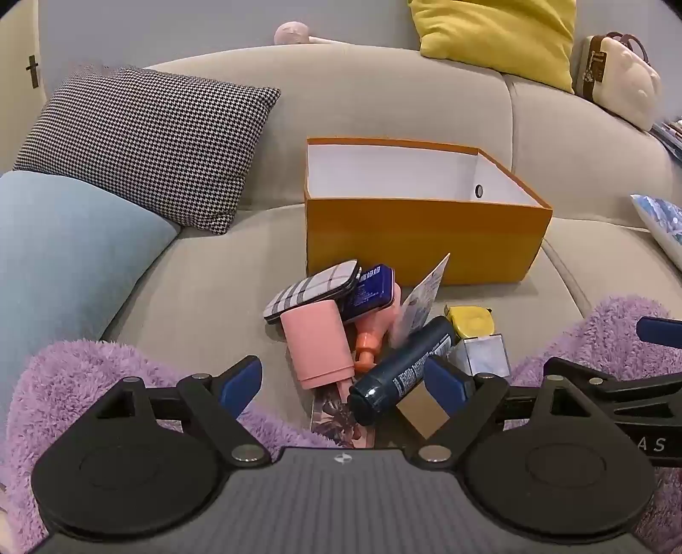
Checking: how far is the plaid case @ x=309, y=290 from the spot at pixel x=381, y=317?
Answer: 0.069 meters.
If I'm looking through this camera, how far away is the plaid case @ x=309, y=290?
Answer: 0.290 meters.
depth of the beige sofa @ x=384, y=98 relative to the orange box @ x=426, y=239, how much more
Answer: 0.154 meters.
